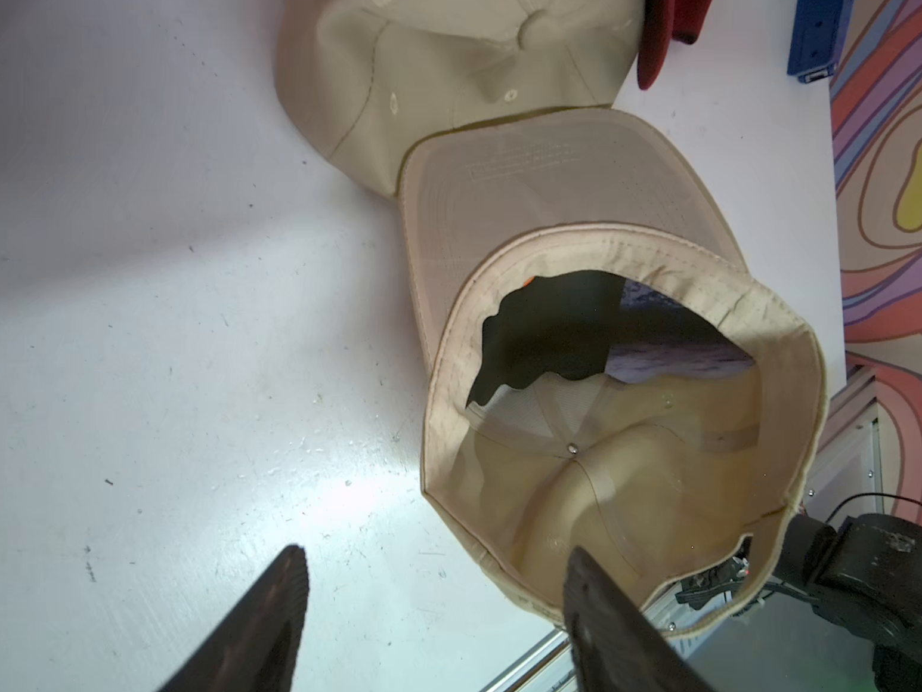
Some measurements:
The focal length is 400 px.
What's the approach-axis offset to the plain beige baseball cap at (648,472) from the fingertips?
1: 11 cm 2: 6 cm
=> 1
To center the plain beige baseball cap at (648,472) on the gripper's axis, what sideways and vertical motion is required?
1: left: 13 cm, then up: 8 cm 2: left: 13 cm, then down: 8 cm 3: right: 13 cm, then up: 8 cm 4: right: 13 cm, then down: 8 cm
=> 4
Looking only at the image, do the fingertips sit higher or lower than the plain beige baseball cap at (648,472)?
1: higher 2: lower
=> 2
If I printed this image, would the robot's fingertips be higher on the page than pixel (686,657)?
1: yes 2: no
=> 1
